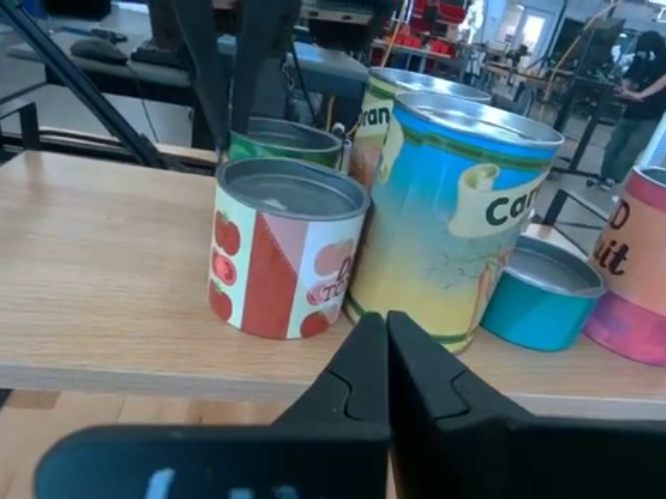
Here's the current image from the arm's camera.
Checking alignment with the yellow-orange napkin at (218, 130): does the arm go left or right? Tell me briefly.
There isn't a yellow-orange napkin in this view.

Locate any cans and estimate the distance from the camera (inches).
(285, 261), 6.9 inches

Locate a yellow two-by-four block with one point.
This photo doesn't show any yellow two-by-four block.

